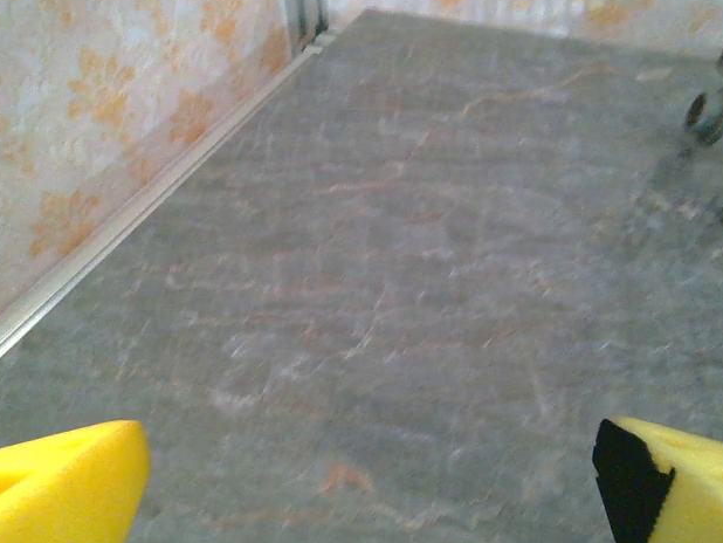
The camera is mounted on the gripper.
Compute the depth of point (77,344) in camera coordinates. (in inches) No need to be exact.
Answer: It's about 9 in away.
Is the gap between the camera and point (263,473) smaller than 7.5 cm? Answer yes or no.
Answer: No.
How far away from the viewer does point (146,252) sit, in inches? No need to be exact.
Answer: Roughly 10 in.
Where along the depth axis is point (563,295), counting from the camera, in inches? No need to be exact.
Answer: About 9 in from the camera.
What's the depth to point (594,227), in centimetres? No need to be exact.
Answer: About 26 cm.
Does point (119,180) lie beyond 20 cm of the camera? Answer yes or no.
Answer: Yes.
